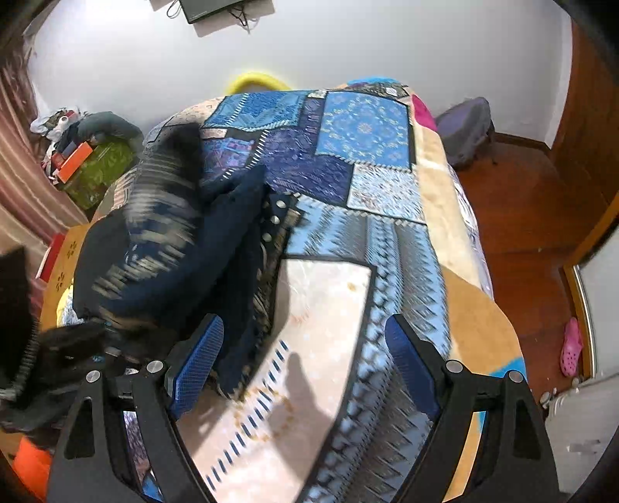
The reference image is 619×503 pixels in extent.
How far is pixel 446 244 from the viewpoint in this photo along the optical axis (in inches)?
12.59

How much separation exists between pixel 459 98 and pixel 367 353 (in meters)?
1.528

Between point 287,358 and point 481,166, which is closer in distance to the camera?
point 287,358

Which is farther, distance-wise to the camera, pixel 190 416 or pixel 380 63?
pixel 380 63

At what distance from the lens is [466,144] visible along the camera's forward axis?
2.894ft

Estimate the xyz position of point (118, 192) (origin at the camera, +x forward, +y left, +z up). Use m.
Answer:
(0.820, 0.831, 0.289)

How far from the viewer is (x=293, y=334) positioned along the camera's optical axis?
20.0 centimetres

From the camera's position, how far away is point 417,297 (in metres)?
0.199

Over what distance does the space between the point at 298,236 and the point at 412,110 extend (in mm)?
468

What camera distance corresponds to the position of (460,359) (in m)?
0.164

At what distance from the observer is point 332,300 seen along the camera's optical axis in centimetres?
20.3

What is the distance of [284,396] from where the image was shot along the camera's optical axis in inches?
6.76

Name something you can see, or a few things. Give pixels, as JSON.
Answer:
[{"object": "navy patterned garment", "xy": [170, 248]}]

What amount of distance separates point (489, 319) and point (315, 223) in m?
0.241

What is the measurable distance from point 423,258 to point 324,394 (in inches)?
7.26

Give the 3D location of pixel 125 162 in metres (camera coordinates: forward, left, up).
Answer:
(1.236, 1.233, 0.651)

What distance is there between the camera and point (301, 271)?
227mm

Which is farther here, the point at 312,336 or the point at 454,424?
the point at 312,336
